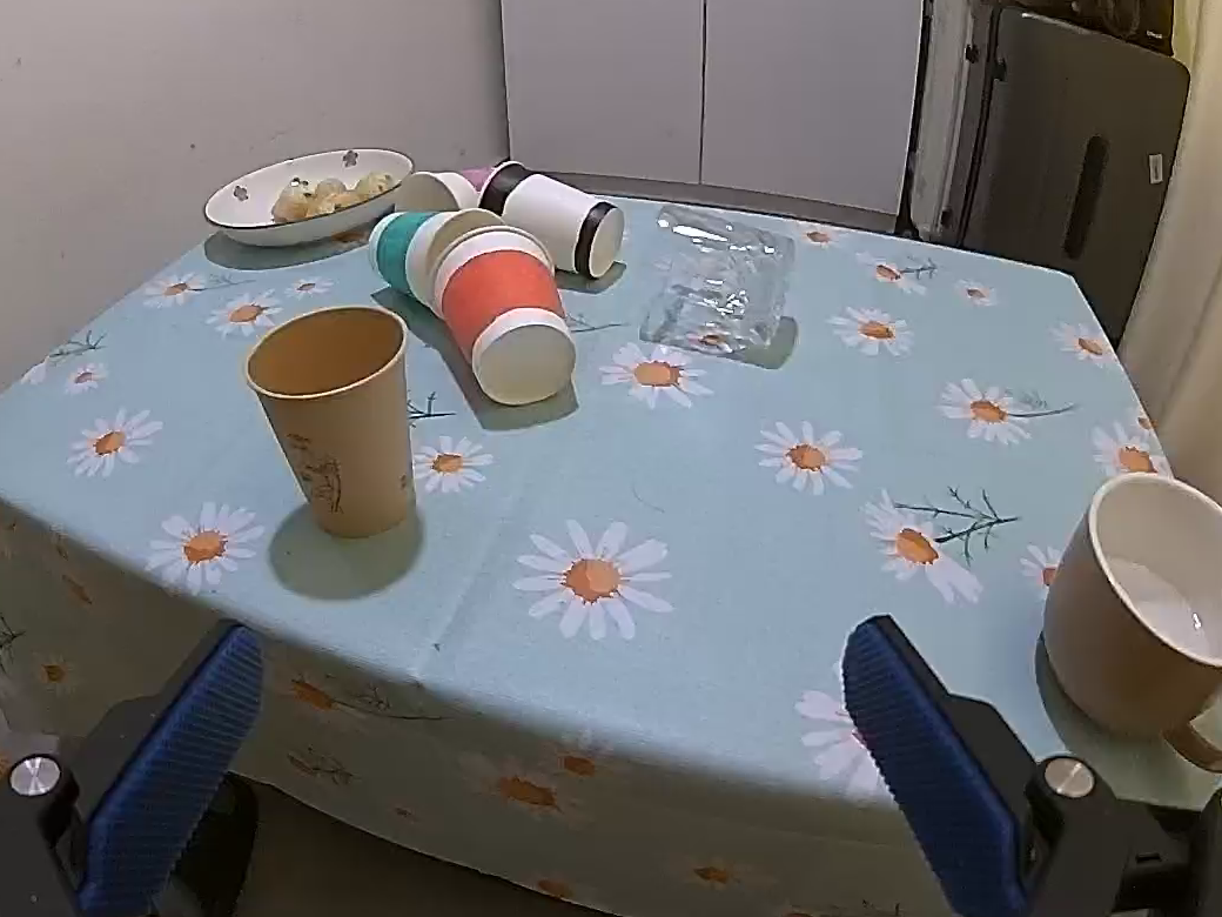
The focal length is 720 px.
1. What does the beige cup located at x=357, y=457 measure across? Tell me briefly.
The beige cup located at x=357, y=457: about 5.6 cm.
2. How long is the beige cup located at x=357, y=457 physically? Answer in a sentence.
It's about 10.2 cm long.
